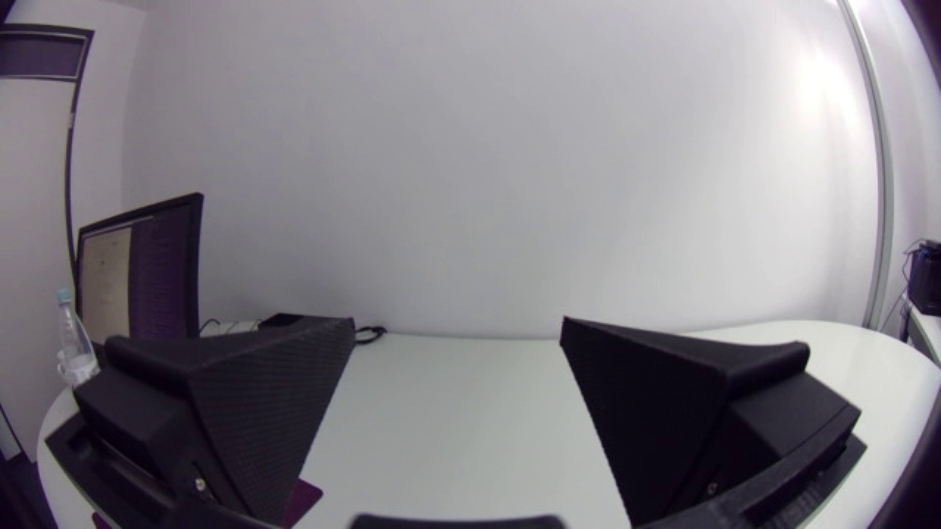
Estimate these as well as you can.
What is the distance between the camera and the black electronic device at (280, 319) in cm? 87.6
